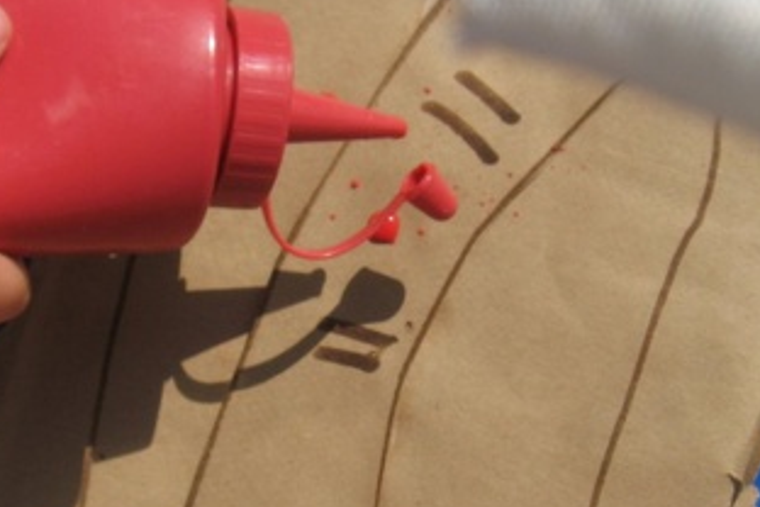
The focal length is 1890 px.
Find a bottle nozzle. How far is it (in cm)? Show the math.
Position in the image: (337, 120)
Edge pixels: (291, 115), (405, 127)
Apparent size = √((405 − 291)² + (127 − 115)²) = 115 px
Real size ≈ 2.7 cm
Depth = focal length × real size / apparent size = 1890 × 2.7 / 115 = 44.4 cm
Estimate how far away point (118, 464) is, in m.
0.479
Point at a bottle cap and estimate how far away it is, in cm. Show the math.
Position in the image: (278, 113)
Edge pixels: (261, 203), (281, 20)
Apparent size = √((281 − 261)² + (203 − 20)²) = 184 px
Real size ≈ 4.1 cm
Depth = focal length × real size / apparent size = 1890 × 4.1 / 184 = 42.1 cm
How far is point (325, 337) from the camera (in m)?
0.480
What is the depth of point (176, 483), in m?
0.479
